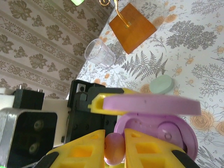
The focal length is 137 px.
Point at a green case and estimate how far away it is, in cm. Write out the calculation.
Pixel: (161, 85)
Endpoints: (149, 84), (173, 84)
Size in the image = 173 - 149 = 24 px
Physical size ≈ 5.8 cm
Depth = focal length · physical size / size in the image = 137 · 5.8 / 24 = 33.1 cm
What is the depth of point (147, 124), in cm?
10.0
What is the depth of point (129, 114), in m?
0.108
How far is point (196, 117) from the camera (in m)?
0.287
